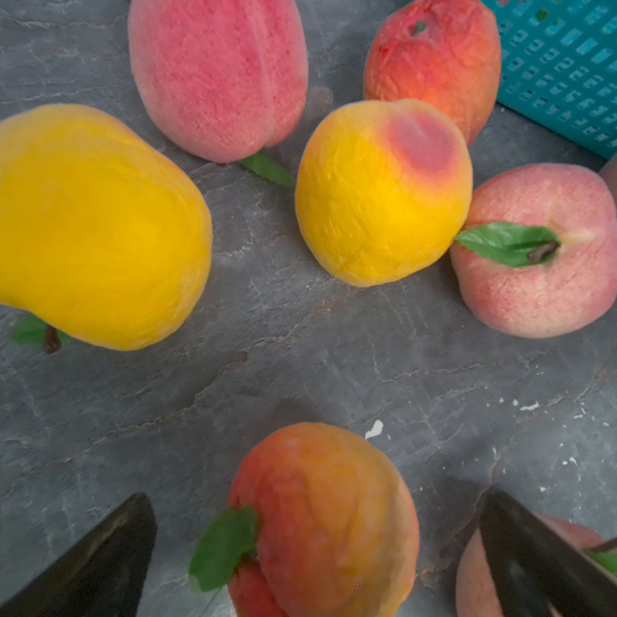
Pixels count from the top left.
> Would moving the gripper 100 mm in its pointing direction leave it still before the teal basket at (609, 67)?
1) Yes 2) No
1) Yes
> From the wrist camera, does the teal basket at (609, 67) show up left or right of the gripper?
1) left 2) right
2) right
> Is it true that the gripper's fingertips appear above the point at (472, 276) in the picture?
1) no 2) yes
1) no
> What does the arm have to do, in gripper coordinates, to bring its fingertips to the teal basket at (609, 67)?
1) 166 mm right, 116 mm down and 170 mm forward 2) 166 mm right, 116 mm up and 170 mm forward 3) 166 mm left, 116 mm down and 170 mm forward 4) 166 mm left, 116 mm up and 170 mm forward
2) 166 mm right, 116 mm up and 170 mm forward
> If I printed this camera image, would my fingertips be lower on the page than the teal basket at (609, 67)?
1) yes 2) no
1) yes
